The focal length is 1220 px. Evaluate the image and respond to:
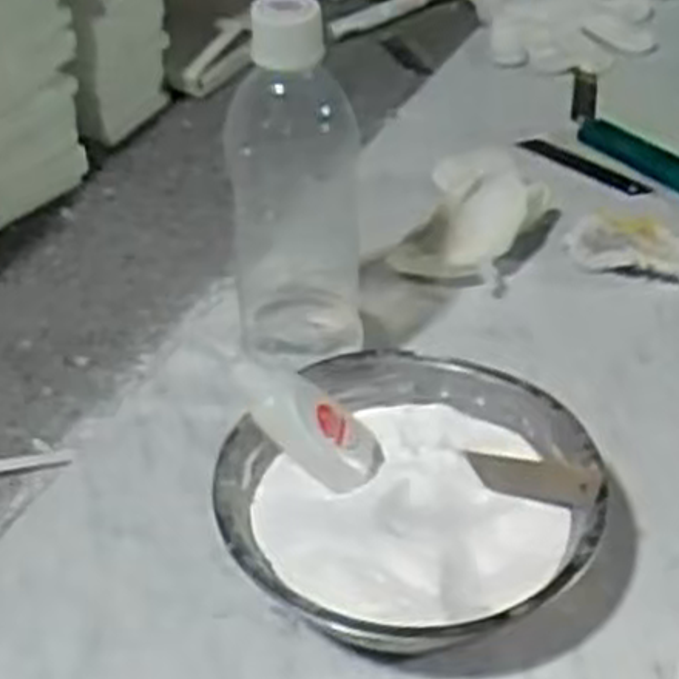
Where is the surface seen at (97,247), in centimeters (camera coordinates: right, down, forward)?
(-15.4, -5.9, 78.2)

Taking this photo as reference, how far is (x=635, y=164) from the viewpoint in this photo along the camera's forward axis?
82.2 cm

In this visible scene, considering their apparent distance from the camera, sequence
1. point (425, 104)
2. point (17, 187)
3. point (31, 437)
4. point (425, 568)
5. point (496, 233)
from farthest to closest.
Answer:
1. point (425, 104)
2. point (17, 187)
3. point (496, 233)
4. point (31, 437)
5. point (425, 568)

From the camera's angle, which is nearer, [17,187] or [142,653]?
[142,653]

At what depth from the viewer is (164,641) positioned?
524 millimetres

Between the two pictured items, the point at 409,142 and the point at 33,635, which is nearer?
the point at 33,635

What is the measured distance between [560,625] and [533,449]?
82mm

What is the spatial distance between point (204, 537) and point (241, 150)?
0.597 ft

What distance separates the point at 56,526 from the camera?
22.56 inches

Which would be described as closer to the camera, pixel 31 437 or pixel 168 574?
pixel 168 574

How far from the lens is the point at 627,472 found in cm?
59.6

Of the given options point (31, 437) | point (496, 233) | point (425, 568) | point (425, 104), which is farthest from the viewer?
point (425, 104)

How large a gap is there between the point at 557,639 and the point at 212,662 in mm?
147

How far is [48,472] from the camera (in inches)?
24.41

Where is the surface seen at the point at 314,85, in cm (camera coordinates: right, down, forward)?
(-1.2, -11.6, 55.4)

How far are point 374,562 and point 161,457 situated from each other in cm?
14.9

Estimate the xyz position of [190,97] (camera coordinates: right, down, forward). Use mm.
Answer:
(-115, -187, 945)

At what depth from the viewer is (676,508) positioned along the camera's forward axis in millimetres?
579

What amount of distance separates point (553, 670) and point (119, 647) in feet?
0.605

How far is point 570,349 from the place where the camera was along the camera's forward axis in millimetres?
670

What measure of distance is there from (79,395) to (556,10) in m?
0.573

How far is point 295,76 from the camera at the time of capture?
0.545m

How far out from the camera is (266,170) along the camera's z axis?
0.599m
